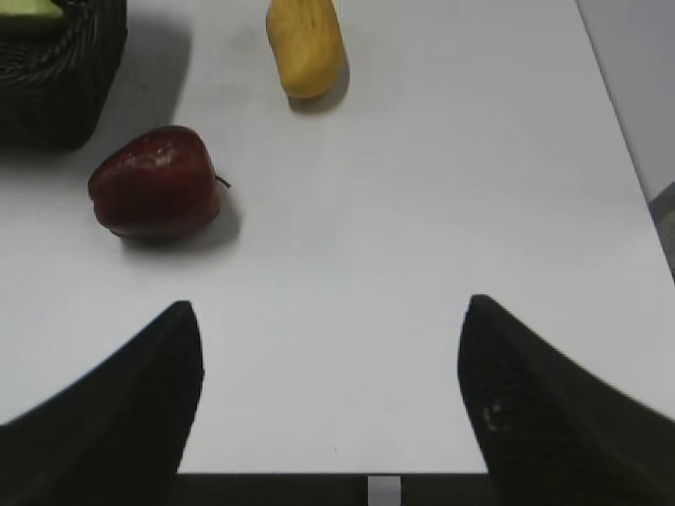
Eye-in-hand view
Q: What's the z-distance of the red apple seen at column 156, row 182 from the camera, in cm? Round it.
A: Its depth is about 31 cm.
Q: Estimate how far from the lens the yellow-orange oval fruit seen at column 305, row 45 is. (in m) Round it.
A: Roughly 0.39 m from the viewpoint.
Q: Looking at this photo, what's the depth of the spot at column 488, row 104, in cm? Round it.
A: Depth: 43 cm.
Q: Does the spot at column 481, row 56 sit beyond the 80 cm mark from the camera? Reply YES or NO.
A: NO
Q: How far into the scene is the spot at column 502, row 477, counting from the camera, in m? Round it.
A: About 0.10 m.
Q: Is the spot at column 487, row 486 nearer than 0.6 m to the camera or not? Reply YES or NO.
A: YES
